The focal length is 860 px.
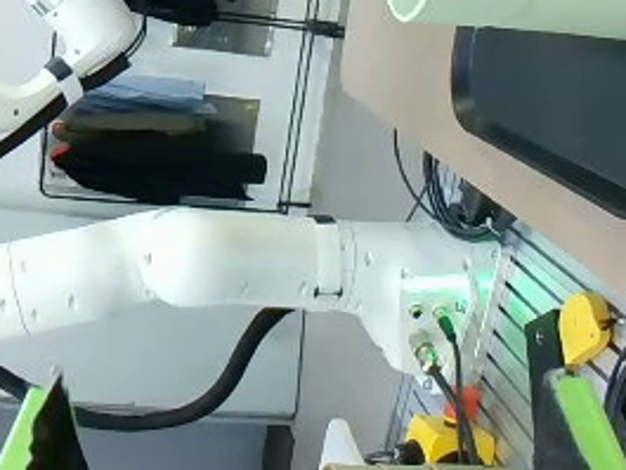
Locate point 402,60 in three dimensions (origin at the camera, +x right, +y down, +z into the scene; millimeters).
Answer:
(95, -184, 889)

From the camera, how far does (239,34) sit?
13.936ft

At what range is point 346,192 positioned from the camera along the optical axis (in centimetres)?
407.1

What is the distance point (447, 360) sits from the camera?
979 millimetres

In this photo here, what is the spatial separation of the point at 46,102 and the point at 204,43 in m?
3.284

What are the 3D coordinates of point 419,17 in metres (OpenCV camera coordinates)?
(0.052, -0.105, 0.404)

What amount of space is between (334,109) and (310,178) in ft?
1.324

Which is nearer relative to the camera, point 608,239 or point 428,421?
point 608,239

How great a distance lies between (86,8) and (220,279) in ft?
1.337

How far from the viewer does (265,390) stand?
4.891 meters

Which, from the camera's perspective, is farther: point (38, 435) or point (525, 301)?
point (525, 301)

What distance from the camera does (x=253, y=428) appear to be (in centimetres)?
504.0

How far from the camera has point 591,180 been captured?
0.513 meters

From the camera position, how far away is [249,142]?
4.401m

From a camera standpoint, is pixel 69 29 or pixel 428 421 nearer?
pixel 428 421

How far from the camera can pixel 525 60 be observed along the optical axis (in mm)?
616

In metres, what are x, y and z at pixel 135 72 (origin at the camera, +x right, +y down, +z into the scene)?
(-0.881, -0.803, 4.140)

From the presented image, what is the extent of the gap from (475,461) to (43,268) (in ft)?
1.676

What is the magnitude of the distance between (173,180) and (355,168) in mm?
931

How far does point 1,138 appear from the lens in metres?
1.025

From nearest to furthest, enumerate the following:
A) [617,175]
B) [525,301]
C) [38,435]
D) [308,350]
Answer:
1. [38,435]
2. [617,175]
3. [525,301]
4. [308,350]

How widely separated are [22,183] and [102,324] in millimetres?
851

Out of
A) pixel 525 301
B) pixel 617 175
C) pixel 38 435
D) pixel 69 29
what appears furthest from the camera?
pixel 69 29
